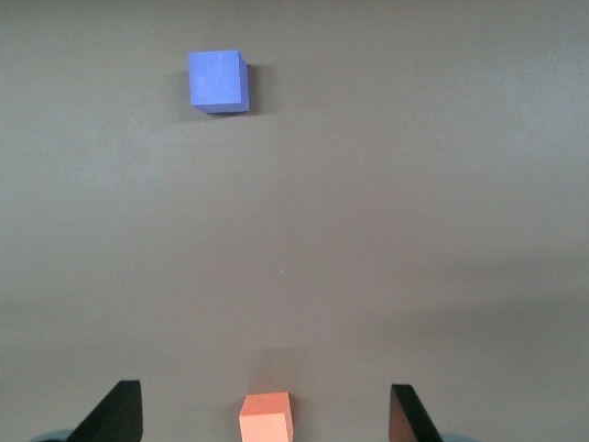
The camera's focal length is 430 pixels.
How far apart, point to point, are the surface at [237, 347] and the surface at [217, 343]?
around 2.9 centimeters
Depth reading at the surface at [194, 231]?
around 58.1 centimeters
Q: distance between the surface at [194, 231] and the surface at [8, 351]?
around 33.2 centimeters
Distance, the surface at [170, 396] to the surface at [53, 114]?
around 42.3 centimeters
